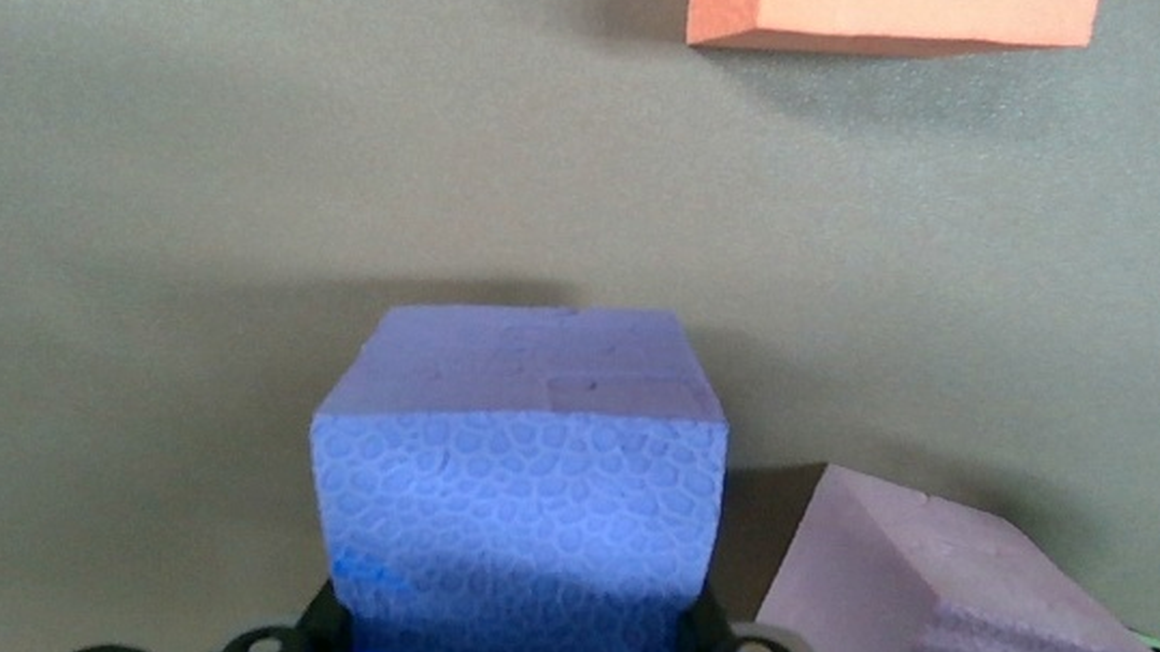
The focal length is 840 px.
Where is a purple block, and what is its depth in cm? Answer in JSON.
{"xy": [896, 571], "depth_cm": 18.4}
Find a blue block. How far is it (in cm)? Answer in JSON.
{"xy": [521, 461], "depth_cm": 11.8}
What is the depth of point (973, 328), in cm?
22.4
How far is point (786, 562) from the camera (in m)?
0.234
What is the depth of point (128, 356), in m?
0.204
